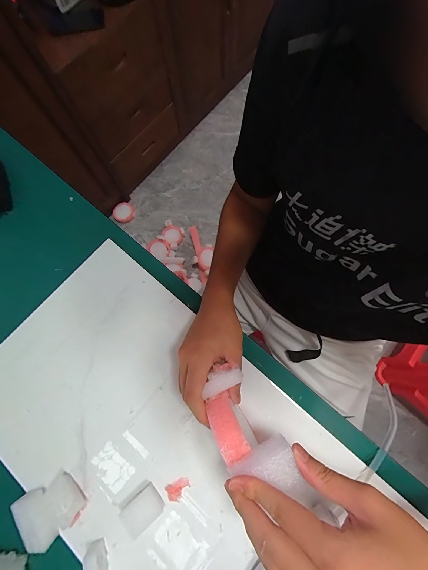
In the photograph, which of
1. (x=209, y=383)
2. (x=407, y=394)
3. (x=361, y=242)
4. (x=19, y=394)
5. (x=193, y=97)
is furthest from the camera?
(x=193, y=97)

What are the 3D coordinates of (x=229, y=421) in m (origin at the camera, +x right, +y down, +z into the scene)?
(0.015, 0.131, 0.242)

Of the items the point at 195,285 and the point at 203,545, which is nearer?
the point at 203,545

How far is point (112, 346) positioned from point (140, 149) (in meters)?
1.105

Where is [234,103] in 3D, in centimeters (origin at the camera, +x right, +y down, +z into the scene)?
(11.3, -99.0, 137.4)

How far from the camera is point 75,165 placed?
3.198 feet

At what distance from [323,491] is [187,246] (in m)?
1.113

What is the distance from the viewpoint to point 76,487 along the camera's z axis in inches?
11.86

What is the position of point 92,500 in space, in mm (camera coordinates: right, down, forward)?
(-148, 263, 307)

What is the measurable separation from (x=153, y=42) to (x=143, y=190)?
0.626 metres

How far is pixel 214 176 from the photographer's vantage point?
129.4cm

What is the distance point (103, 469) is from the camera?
31.5 centimetres

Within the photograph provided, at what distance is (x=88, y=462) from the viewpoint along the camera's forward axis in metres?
0.318

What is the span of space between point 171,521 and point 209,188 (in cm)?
124.7

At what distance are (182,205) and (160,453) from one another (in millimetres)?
1131

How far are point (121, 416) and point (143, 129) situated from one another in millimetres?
1141

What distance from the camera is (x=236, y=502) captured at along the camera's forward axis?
0.655 feet

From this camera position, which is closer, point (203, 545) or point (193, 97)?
point (203, 545)

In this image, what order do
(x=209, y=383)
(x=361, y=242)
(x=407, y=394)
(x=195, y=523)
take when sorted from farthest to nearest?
1. (x=407, y=394)
2. (x=195, y=523)
3. (x=209, y=383)
4. (x=361, y=242)

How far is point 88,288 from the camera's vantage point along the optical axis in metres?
0.368

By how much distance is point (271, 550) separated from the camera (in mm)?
170

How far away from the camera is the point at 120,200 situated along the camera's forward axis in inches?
51.65

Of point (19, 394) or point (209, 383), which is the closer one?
point (209, 383)
